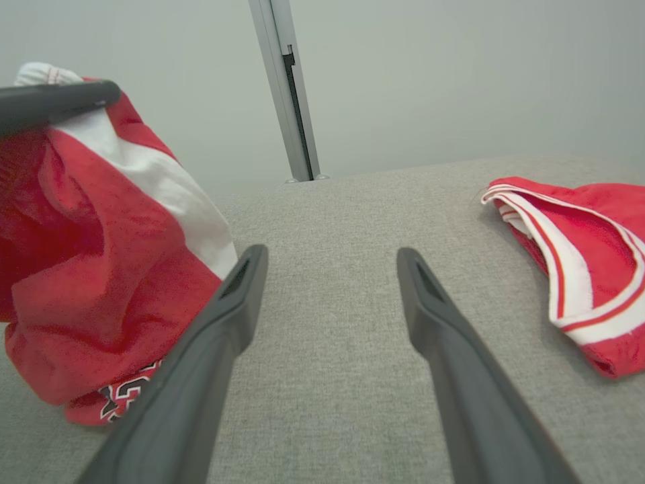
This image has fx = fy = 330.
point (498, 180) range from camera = 288 mm
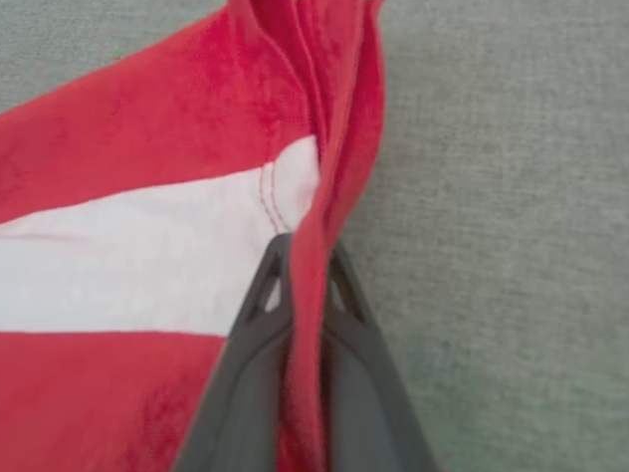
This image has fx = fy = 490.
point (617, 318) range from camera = 99 mm
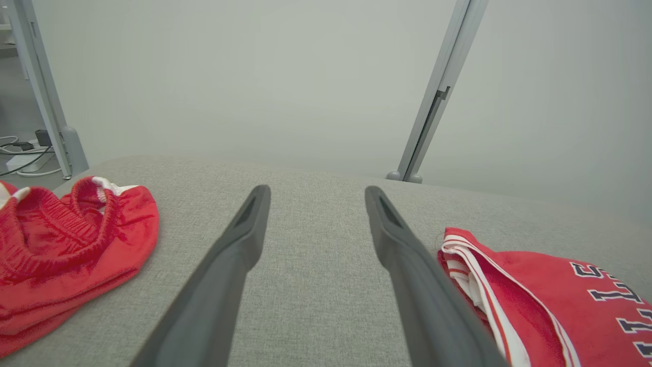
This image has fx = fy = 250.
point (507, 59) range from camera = 610 mm
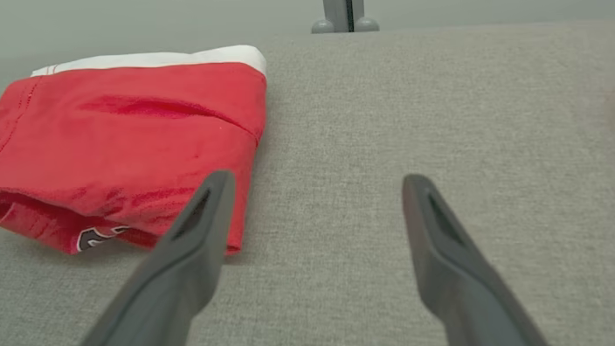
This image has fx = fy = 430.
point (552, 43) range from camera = 337 mm
